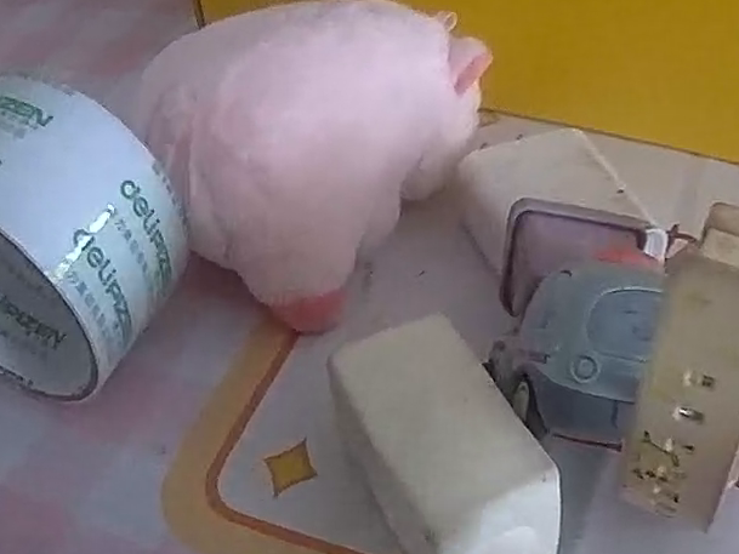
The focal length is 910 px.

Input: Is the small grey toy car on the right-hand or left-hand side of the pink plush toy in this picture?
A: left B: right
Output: B
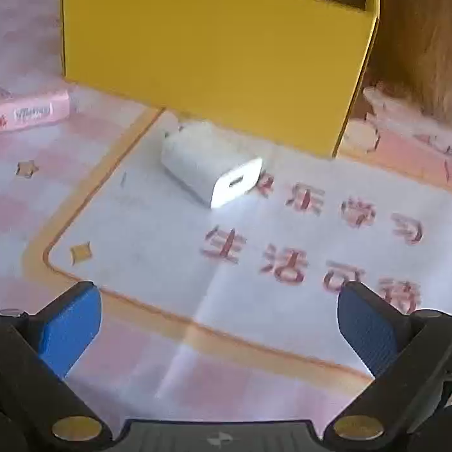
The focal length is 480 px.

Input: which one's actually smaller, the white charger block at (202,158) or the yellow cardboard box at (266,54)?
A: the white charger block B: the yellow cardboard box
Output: A
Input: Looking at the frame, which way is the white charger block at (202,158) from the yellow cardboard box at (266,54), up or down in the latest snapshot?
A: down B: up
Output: A
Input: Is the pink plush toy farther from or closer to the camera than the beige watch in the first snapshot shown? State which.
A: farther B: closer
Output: A
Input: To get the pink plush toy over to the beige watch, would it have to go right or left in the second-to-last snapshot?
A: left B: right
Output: B
